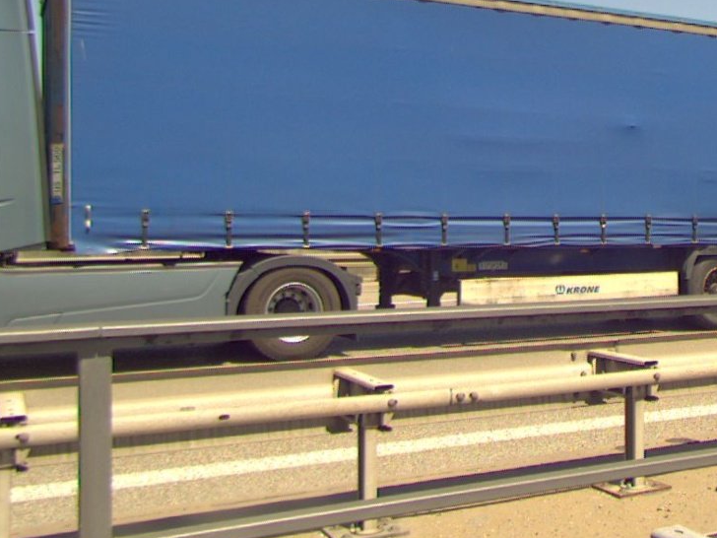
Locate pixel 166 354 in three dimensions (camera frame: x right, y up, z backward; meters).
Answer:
(-1.92, -0.83, -10.88)

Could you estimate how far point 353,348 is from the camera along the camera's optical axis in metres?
10.7

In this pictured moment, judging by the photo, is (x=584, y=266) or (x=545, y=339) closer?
(x=545, y=339)

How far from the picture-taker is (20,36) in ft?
32.0

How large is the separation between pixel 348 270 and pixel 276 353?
110 cm

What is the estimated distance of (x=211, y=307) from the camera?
10202 millimetres

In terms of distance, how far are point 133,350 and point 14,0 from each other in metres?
3.31

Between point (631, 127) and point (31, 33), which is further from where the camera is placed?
point (631, 127)

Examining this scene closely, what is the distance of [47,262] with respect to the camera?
9755 millimetres

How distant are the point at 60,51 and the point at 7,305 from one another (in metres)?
2.30

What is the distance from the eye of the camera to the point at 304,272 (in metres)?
10.5

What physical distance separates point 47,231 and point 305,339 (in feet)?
10.4

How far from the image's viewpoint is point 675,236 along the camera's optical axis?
12.1 meters

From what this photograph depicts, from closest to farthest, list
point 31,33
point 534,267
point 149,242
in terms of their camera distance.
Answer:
point 31,33
point 149,242
point 534,267

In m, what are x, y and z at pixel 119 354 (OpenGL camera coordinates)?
(-2.19, -0.76, -10.03)

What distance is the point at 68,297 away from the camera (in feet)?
32.5

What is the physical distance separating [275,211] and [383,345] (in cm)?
183

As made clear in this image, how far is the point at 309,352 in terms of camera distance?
34.7 feet

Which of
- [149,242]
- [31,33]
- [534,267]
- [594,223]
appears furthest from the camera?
[534,267]

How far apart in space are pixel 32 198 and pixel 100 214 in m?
0.58

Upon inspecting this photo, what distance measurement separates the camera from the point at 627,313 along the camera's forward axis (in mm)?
13817

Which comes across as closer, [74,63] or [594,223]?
[74,63]

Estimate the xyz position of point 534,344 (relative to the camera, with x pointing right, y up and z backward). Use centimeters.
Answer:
(194, -81, -1069)
